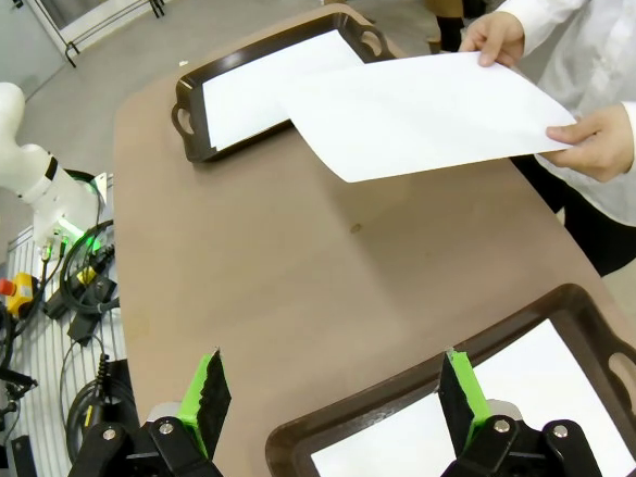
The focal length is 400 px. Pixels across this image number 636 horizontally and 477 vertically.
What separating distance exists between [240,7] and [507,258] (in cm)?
252.2

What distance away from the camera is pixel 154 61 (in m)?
2.256

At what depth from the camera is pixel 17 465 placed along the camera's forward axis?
459mm

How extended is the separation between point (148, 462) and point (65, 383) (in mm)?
586

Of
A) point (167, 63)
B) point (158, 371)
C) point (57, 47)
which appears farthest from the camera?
point (57, 47)

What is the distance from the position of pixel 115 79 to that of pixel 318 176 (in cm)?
255.7

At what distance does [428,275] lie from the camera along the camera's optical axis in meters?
0.391

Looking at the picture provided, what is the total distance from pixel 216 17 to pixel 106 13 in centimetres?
156.7

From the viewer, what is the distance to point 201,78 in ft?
2.175

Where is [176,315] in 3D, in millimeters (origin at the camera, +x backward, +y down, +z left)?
(-463, 95, 174)

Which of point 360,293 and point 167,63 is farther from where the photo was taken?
point 167,63

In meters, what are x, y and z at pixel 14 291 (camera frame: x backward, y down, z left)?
(-0.584, 0.097, 0.567)

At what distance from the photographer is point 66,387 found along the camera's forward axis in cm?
51.3

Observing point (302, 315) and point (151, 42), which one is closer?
point (302, 315)

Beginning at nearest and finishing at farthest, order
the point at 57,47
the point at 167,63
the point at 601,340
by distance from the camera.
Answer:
1. the point at 601,340
2. the point at 167,63
3. the point at 57,47

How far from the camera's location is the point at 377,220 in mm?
438

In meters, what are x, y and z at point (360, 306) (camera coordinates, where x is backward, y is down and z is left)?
(-0.395, 0.069, -0.043)

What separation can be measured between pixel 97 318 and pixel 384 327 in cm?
42.0

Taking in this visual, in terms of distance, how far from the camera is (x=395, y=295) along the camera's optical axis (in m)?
0.391

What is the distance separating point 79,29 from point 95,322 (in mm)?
3728

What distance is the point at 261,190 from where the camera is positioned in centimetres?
50.2

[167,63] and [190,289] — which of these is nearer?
[190,289]

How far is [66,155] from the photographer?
2.075m
